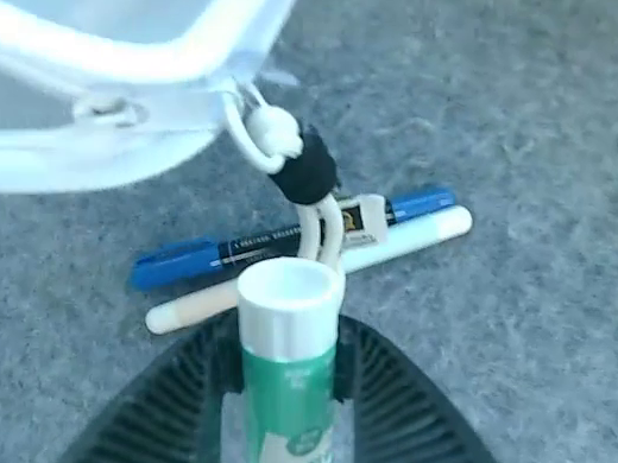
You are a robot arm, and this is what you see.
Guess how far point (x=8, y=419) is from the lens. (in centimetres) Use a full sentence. From the lens, point (x=8, y=419) is about 23.6 centimetres away.
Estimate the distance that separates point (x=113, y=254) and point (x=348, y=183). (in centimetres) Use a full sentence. The distance from point (x=113, y=254) to point (x=348, y=183) is 11.0 centimetres.
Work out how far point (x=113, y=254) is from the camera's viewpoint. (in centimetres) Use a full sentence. Point (x=113, y=254) appears at a camera distance of 24.2 centimetres.
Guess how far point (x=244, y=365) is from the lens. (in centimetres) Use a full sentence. Looking through the camera, point (x=244, y=365) is about 11.9 centimetres away.
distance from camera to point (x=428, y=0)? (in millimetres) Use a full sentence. The camera sees point (x=428, y=0) at a depth of 241 millimetres.
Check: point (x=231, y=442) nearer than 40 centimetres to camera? Yes.
